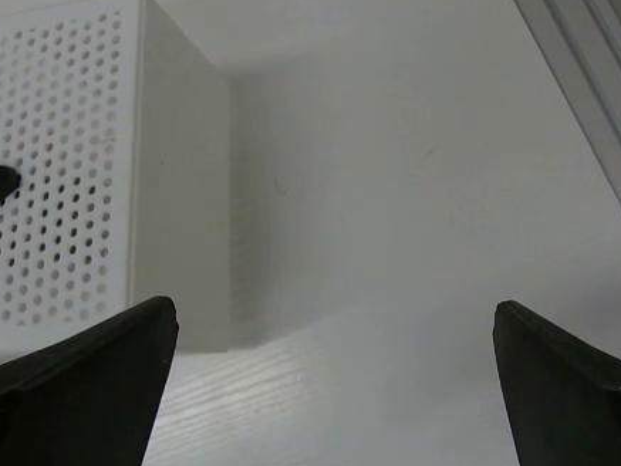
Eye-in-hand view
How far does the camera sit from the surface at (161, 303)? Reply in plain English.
Its depth is about 145 mm.
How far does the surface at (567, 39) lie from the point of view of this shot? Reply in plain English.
Around 430 mm.
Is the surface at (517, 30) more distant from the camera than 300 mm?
Yep.
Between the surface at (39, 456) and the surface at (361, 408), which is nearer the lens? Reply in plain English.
The closer one is the surface at (39, 456).
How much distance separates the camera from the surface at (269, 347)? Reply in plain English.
It's 412 mm away.
